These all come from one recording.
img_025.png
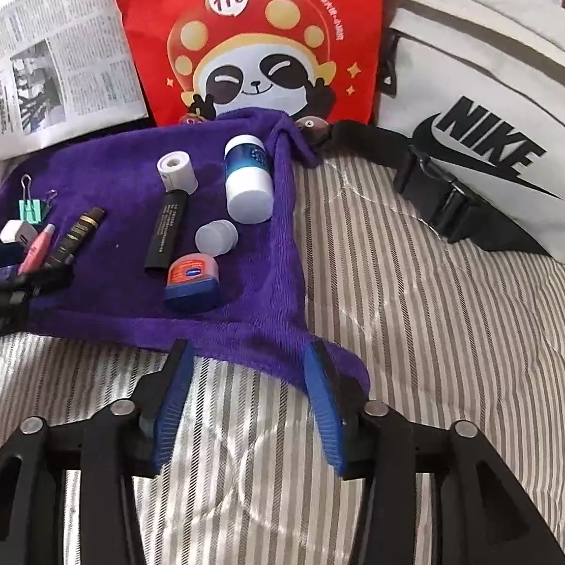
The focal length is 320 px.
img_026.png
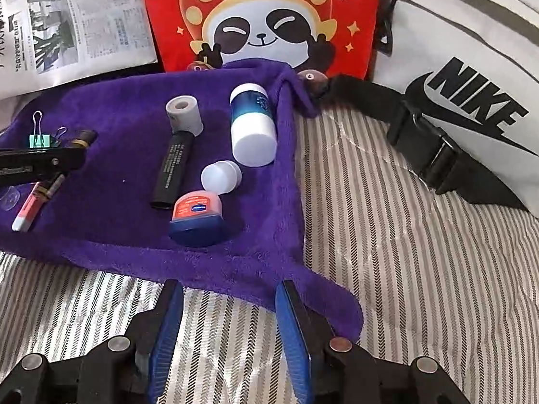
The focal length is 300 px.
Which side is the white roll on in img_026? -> Left
